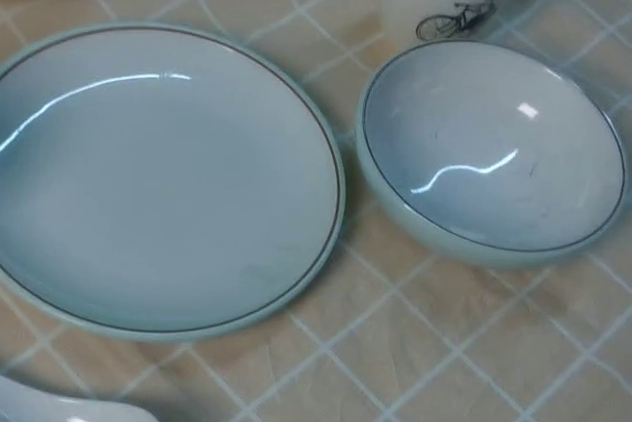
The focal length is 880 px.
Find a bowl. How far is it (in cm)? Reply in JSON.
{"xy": [489, 143], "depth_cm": 46.6}
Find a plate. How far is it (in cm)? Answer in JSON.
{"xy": [147, 171], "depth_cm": 42.1}
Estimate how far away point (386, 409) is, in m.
0.38
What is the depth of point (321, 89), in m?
0.47
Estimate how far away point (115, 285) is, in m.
0.38
